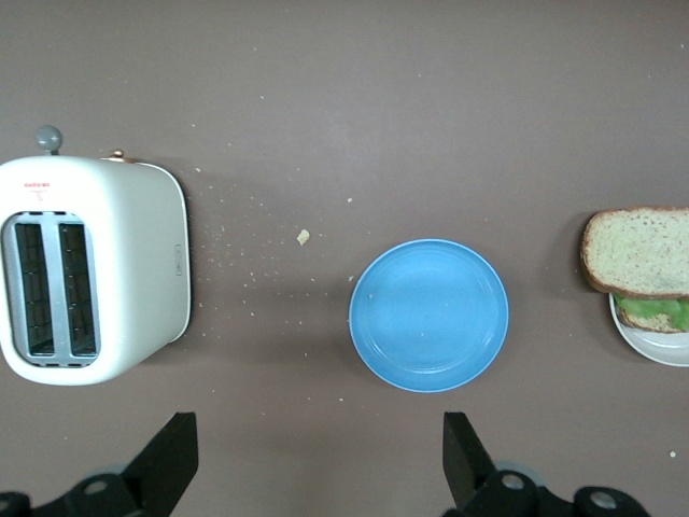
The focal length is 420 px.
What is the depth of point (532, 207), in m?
0.521
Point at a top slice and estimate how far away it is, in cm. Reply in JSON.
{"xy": [635, 248], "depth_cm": 48.4}
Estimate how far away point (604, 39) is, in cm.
48.7
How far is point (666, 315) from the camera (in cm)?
50.9
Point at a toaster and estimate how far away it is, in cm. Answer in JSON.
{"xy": [97, 290], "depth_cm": 38.4}
